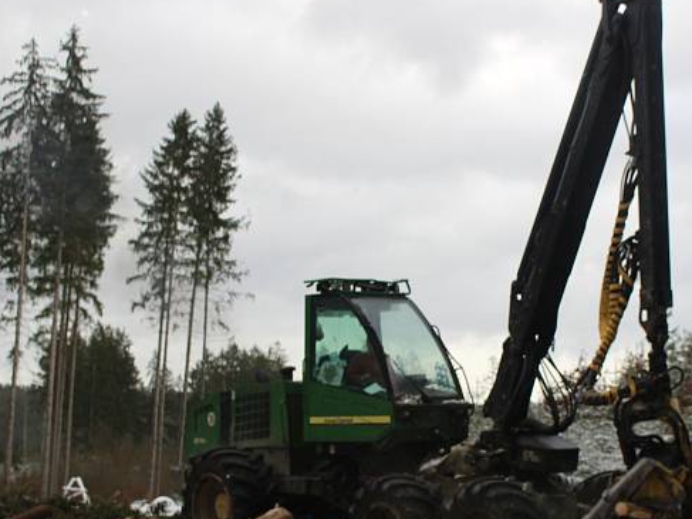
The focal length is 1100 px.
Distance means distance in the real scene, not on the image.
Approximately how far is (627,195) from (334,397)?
4376mm

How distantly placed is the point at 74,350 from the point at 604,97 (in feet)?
106

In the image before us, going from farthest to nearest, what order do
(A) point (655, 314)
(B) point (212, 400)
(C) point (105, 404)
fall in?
(C) point (105, 404)
(B) point (212, 400)
(A) point (655, 314)

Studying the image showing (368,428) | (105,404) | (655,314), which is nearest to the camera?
(655,314)

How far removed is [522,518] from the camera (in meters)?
9.54

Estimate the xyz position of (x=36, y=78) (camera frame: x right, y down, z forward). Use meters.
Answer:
(-8.81, -5.14, 32.46)

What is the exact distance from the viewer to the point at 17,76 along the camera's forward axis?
32.3 metres

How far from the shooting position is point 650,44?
31.0 feet

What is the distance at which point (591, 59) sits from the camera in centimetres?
1010

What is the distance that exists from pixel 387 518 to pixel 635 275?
3590 millimetres

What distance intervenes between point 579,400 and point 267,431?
4392 millimetres

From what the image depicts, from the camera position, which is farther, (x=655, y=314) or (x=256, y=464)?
(x=256, y=464)

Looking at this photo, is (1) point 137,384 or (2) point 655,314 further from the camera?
(1) point 137,384

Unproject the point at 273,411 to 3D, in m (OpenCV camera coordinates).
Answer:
(-0.85, 1.80, 13.11)

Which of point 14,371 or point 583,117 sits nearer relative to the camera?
point 583,117

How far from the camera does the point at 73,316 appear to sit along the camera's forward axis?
38.7 metres

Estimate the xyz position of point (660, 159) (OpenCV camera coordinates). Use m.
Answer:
(2.64, -0.84, 9.17)

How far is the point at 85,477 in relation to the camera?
40.6 metres

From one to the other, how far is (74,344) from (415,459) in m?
29.1

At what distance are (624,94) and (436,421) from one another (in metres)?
4.14

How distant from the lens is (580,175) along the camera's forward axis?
1025 centimetres

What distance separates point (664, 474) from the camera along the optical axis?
8376mm

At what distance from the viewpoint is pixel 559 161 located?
10474 mm
